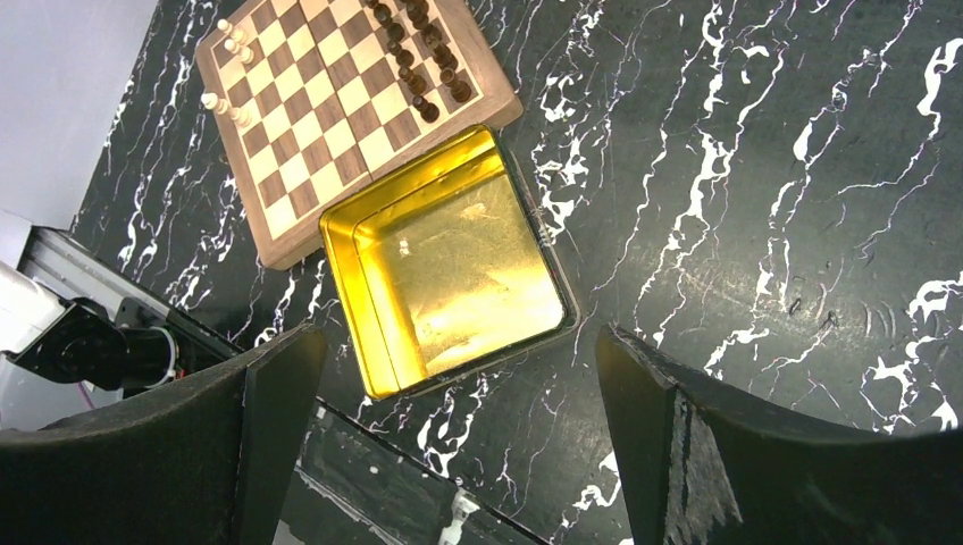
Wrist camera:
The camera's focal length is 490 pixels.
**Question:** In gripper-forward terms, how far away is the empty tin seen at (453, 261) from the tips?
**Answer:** Approx. 20.2 cm

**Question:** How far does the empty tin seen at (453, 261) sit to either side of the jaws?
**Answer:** Left: 1.4 cm

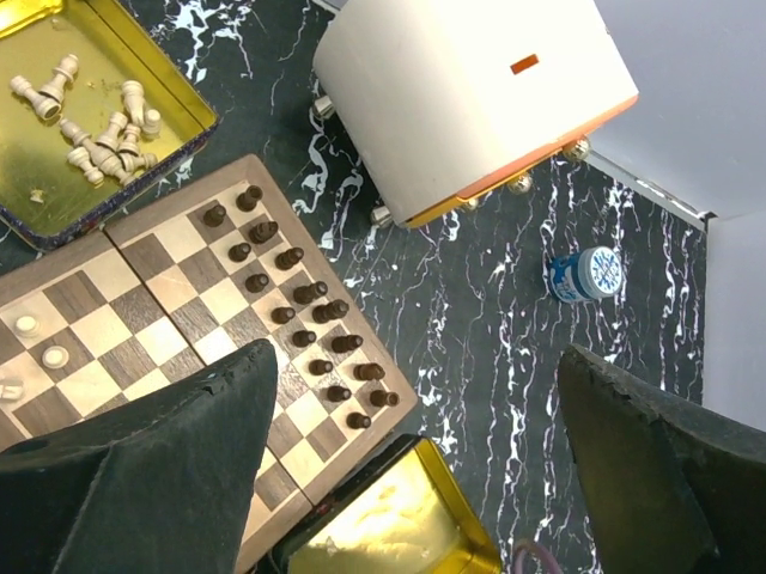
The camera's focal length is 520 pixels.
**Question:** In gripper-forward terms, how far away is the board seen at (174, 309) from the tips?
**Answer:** Approx. 17.3 cm

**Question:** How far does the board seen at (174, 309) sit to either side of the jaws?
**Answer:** Left: 19.9 cm

